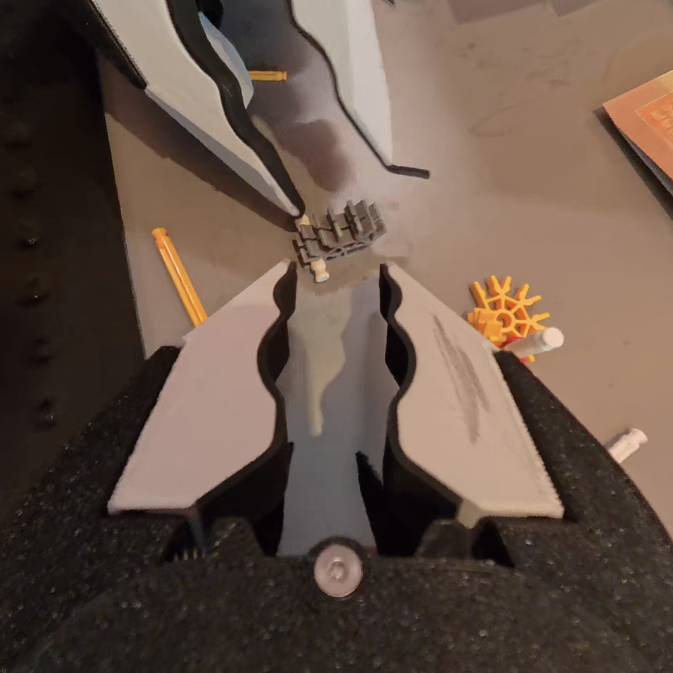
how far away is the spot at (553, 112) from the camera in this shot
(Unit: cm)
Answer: roughly 18.9 cm
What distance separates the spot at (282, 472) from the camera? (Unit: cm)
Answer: roughly 7.6 cm
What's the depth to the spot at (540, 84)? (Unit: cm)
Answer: roughly 19.2 cm
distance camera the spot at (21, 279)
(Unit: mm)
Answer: roughly 145 mm
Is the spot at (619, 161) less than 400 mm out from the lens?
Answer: yes
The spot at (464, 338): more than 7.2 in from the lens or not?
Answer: no
